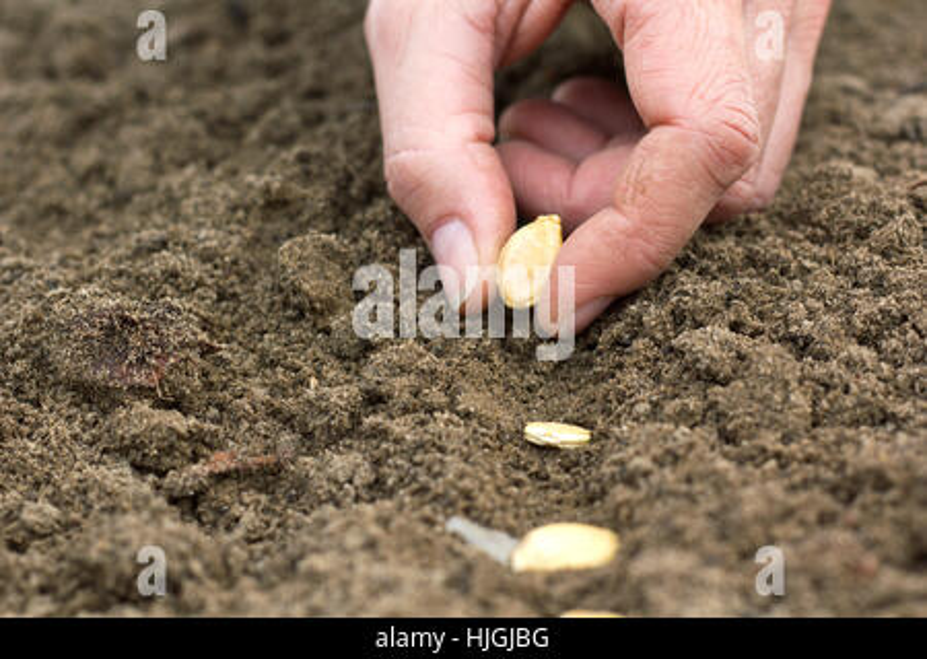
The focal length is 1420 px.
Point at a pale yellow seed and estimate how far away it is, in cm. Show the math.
Position in the image: (565, 548)
Edges: (511, 555), (616, 542)
Size in the image = √((616 - 511)² + (555 - 542)²) = 106 px
Real size ≈ 1.8 cm
Distance = focal length × real size / size in the image = 1420 × 1.8 / 106 = 24.1 cm
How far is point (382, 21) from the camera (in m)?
0.318
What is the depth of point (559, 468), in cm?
26.5
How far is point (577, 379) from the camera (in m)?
0.284
